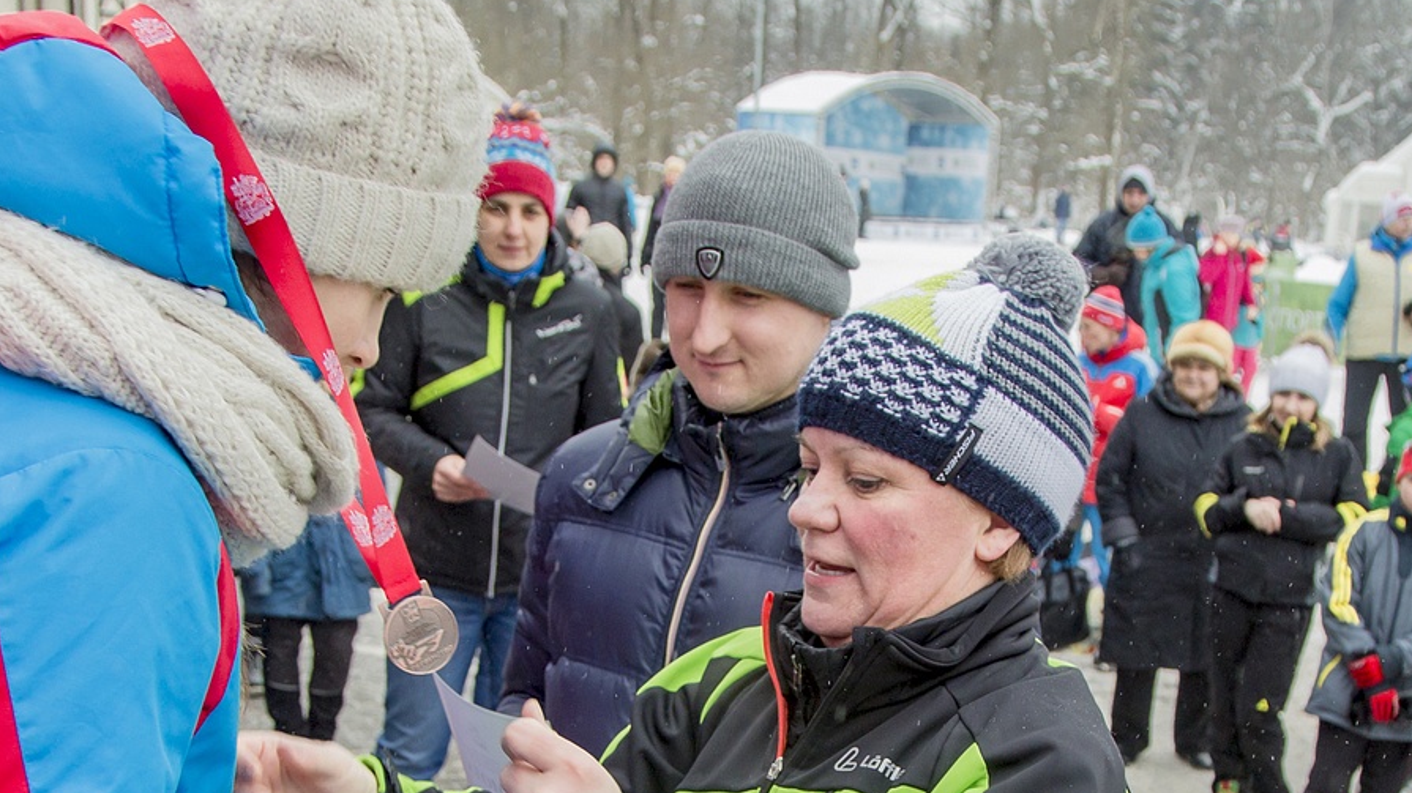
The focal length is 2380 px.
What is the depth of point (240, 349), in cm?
155.9
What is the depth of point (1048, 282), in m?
1.83
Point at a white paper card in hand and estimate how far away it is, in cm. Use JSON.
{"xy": [477, 738], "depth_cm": 195.4}
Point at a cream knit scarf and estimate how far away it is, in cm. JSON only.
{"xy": [123, 353], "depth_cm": 148.2}
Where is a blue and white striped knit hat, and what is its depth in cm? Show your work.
Position in the image: (969, 382)
Edge pixels: (843, 317), (1087, 443)
Apparent size = √((1087 − 843)² + (443 − 317)²) = 275 px
Actual size ≈ 20.9 cm
Distance = focal length × actual size / apparent size = 2380 × 20.9 / 275 = 180.9 cm
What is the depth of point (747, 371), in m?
2.44
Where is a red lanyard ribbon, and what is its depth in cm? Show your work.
Position in the image: (281, 279)
Edge pixels: (142, 5), (417, 591)
Apparent size = √((417 − 142)² + (591 − 5)²) = 647 px
Actual size ≈ 45.3 cm
Distance = focal length × actual size / apparent size = 2380 × 45.3 / 647 = 166.6 cm
